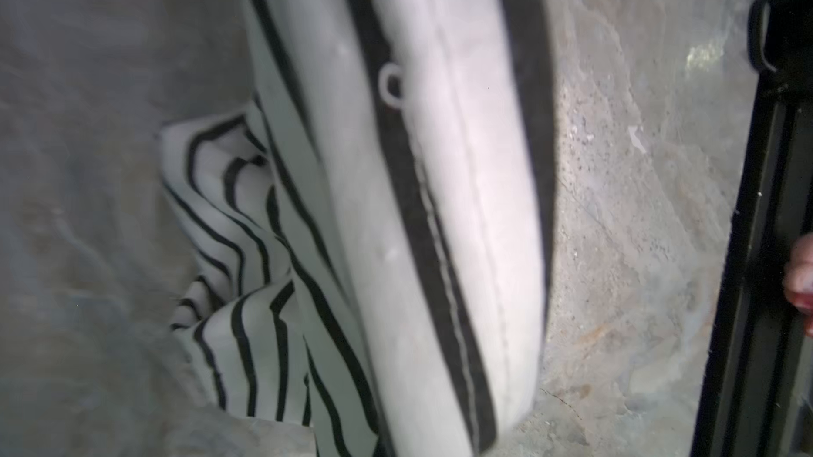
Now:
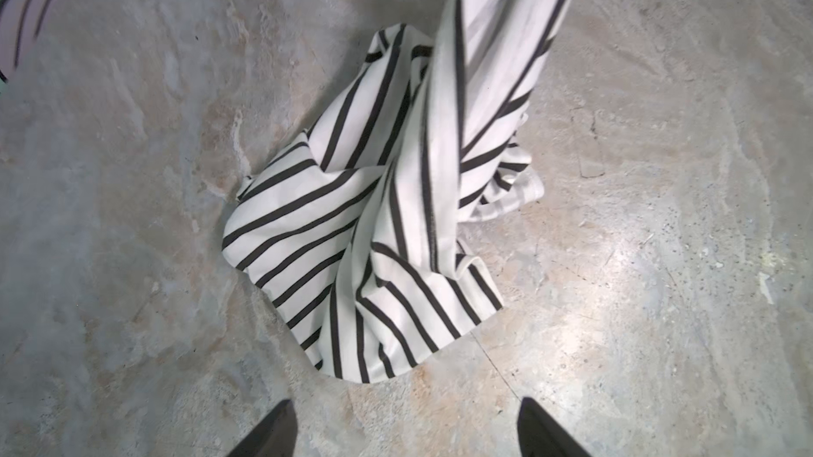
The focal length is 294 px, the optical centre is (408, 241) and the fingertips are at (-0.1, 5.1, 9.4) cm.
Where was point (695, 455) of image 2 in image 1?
[611, 317]
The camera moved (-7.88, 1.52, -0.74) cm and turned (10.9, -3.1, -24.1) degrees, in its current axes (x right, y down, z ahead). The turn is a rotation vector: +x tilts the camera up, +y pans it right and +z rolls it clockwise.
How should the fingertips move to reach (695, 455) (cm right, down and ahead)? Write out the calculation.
Match in image 1: (611, 317)
Lens distortion: small
Corrected for the turn = (611, 317) rotated by (-10.9, 3.1, 24.1) degrees = (589, 478)
Parallax in x = 589 - 695 = -106 px
Pixels from centre = 589 - 408 = 181 px
Depth = (focal length * move right - pixels from centre * move ahead) / parallax = (294 * (-7.88) - 181 * (-0.74)) / (-106) = (-2316.72 - (-133.94)) / (-106) = -2182.78 / (-106) = 20.6 cm
Right of the camera ~ 20.3 cm
Down from the camera ~ 14.1 cm
Offset = (right, down, depth) - fingertips = (20.3, 14.1, 20.6) - (-0.1, 5.1, 9.4) = (20.4, 9.0, 11.2) cm
If I closed now, would that point be between the fingertips? no
